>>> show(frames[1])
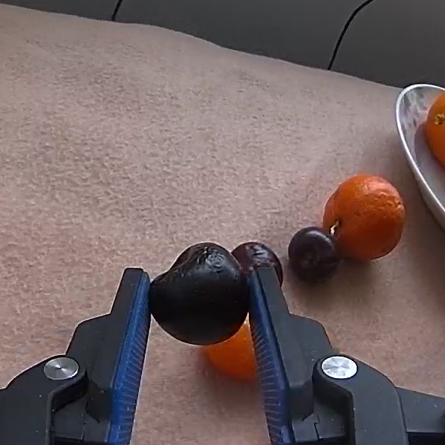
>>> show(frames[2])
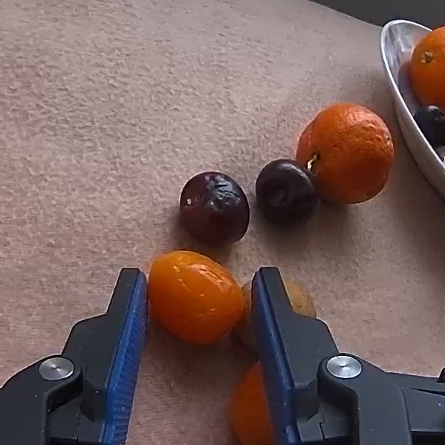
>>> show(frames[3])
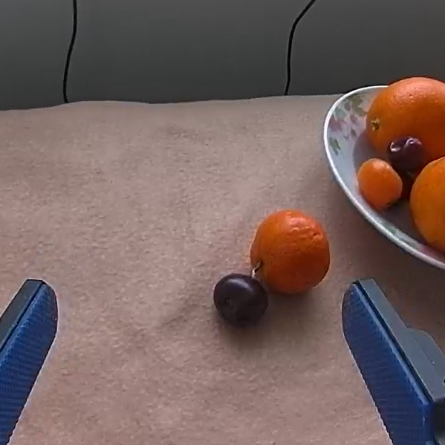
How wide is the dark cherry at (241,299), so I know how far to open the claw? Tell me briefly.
Probably around 26 mm.

